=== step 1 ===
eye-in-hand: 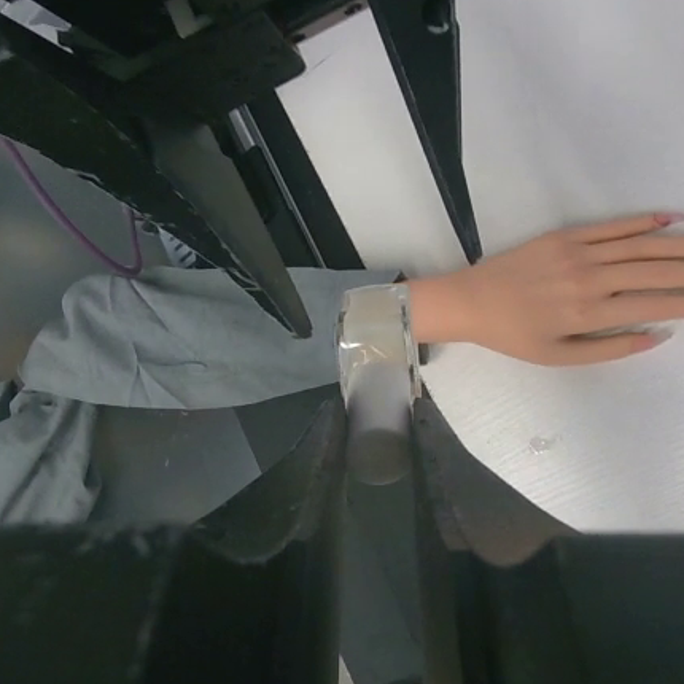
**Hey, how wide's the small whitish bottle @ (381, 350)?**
~0.019m

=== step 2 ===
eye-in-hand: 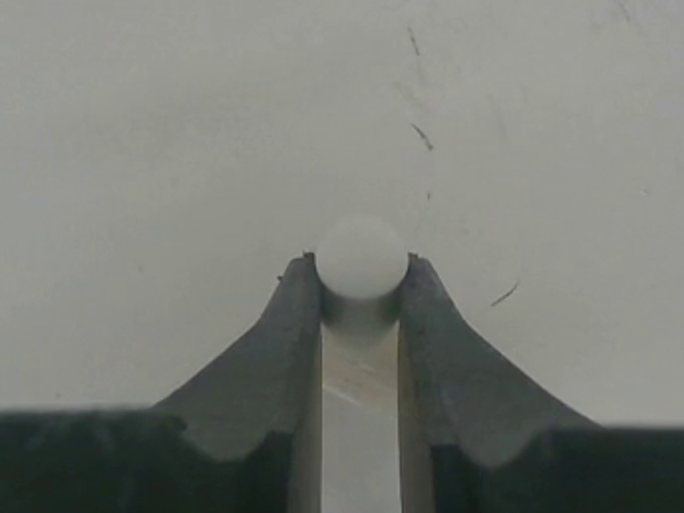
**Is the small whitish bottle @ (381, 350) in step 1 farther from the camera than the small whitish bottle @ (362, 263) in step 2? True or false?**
true

